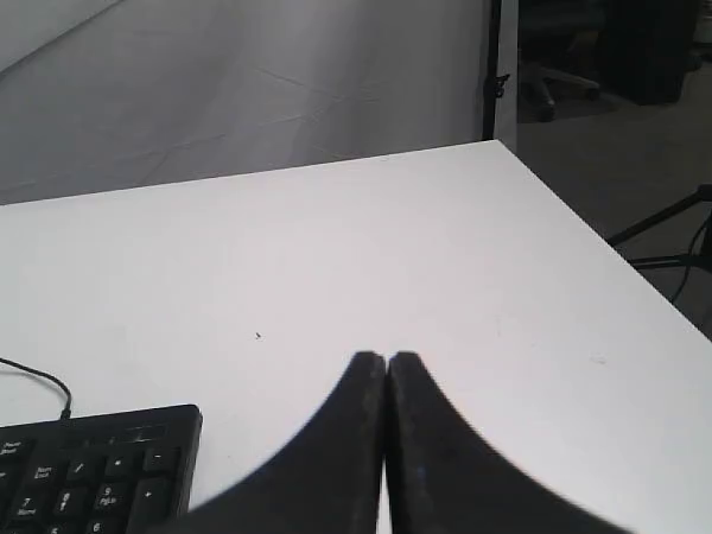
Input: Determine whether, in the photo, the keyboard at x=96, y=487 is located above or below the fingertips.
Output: The keyboard at x=96, y=487 appears below the fingertips in the photo.
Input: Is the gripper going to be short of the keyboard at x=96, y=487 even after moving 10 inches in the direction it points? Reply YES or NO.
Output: NO
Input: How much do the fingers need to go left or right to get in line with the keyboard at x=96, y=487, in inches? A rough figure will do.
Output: I'd say 6 inches to the left.
